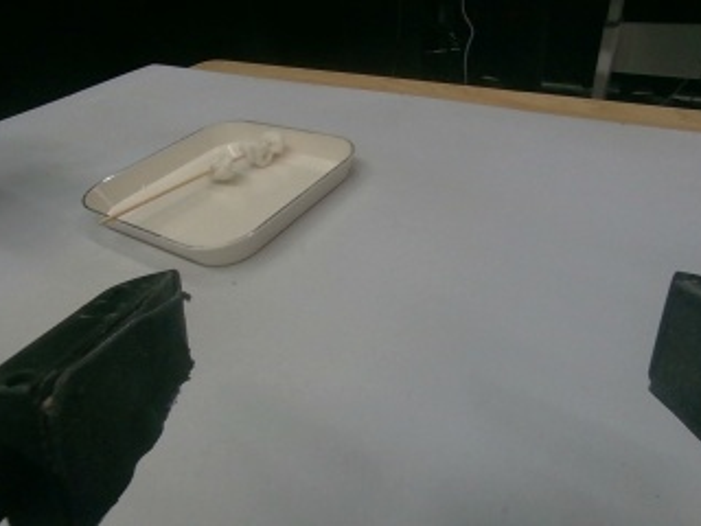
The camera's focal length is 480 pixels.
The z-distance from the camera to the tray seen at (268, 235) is 282 millimetres.
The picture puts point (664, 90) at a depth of 1597 millimetres.
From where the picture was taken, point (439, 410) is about 186 millimetres away.
